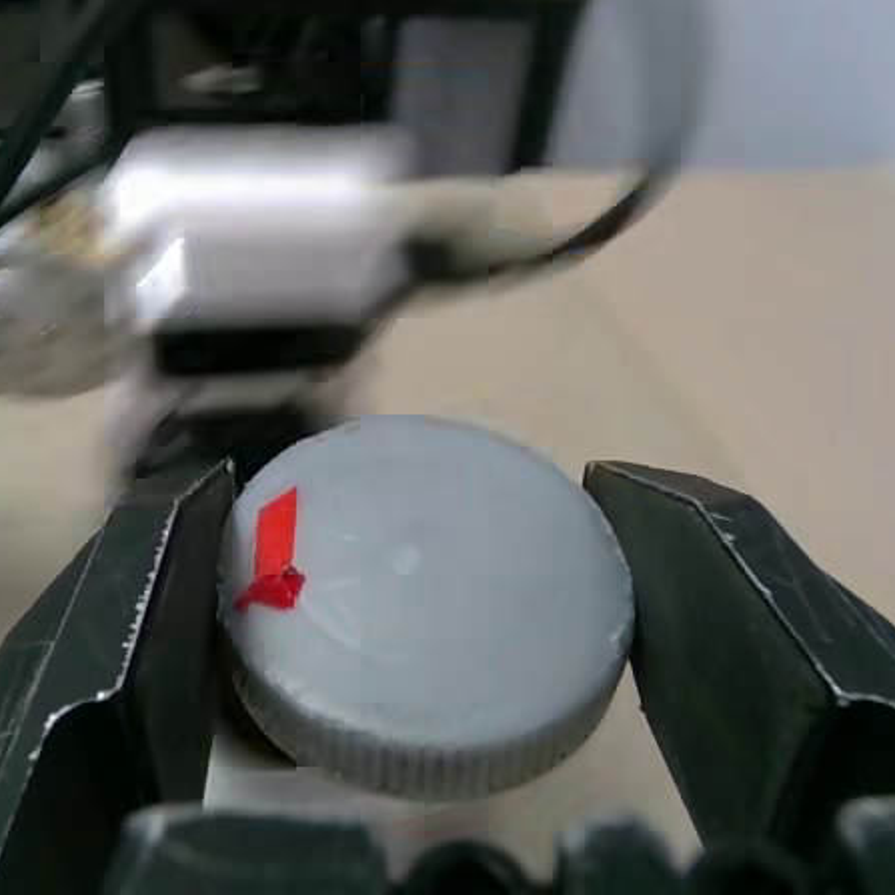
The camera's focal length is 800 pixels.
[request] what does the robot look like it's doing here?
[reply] It looks like it's gripping a round ridged cap, maybe to twist it.
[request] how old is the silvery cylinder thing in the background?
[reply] Can't tell its age from a photo.
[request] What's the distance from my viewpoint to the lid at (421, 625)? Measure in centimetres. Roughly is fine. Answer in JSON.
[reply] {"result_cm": 8}
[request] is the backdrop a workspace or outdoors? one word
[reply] Workspace
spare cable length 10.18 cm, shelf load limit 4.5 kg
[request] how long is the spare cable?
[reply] 10.18 cm
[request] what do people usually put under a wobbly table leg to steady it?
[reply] Folded paper or cardboard
